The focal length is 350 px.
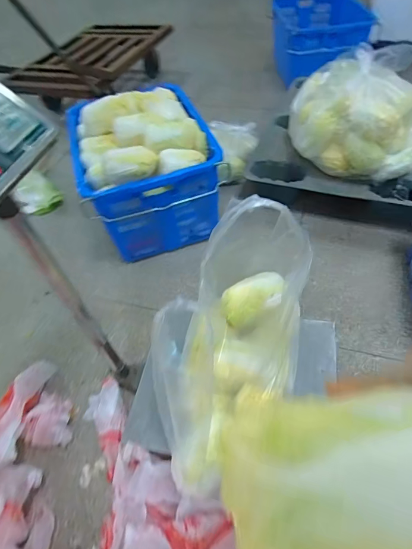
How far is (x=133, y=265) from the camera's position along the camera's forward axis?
1.34 metres

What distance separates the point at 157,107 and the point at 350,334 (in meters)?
1.01

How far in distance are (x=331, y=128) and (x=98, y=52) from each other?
1.97 metres

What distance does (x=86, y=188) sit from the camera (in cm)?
111.8

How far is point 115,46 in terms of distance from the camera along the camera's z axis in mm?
2397

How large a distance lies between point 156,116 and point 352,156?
2.344 ft

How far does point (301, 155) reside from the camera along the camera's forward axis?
53.39 inches

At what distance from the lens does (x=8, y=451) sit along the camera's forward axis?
0.84 metres

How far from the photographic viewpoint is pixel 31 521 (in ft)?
2.73

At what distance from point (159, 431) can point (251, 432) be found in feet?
2.16

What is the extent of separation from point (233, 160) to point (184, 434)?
3.828ft

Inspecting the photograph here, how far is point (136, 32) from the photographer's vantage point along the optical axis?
2433 millimetres

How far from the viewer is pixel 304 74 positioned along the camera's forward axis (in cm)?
196.6

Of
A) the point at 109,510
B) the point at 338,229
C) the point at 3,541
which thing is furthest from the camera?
the point at 338,229

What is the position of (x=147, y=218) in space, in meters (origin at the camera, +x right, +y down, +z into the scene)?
(-0.197, -0.190, 1.192)

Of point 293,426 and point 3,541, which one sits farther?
point 3,541

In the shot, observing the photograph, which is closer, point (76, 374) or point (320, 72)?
point (76, 374)

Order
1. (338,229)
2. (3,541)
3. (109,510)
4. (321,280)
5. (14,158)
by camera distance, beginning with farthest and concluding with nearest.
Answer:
(338,229), (321,280), (109,510), (3,541), (14,158)

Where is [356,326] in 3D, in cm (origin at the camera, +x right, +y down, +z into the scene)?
(47.2, 16.3, 108.7)

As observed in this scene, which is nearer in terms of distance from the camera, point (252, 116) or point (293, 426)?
point (293, 426)

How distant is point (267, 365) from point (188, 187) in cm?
67.7

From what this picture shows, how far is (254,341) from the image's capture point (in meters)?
0.78

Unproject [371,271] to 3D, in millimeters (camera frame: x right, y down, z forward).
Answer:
(585, -11, 1227)
